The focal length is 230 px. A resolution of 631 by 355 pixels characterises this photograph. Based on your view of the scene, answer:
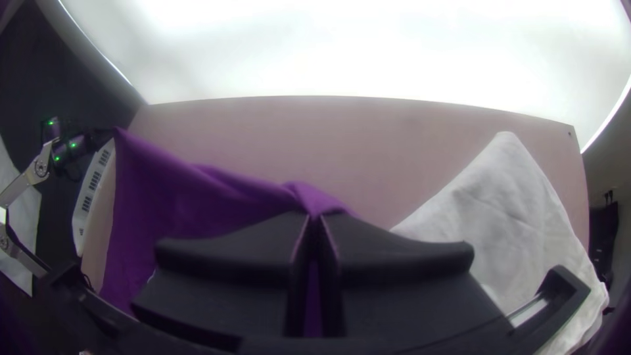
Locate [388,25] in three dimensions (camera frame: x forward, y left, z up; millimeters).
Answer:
(328, -122, 213)

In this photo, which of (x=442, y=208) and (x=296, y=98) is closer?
(x=442, y=208)

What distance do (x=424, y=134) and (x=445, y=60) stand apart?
7.42 inches

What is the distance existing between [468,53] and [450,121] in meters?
0.166

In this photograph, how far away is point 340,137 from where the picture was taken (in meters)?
0.306

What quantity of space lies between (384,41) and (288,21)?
182mm

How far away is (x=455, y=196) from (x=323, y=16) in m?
0.348

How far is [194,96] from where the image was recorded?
2.421 ft

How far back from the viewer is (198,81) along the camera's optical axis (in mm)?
640

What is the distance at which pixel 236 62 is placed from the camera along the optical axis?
0.519 meters

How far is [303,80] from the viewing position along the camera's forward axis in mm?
515

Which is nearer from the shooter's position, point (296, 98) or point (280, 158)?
point (280, 158)

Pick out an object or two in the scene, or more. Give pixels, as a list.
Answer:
- shirt (177, 197)

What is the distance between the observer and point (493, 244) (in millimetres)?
143

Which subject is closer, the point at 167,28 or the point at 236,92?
the point at 167,28

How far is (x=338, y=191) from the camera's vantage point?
27.0 centimetres

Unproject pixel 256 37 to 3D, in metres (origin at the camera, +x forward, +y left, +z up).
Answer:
(0.433, 0.128, 0.244)

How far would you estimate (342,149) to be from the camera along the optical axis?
297mm
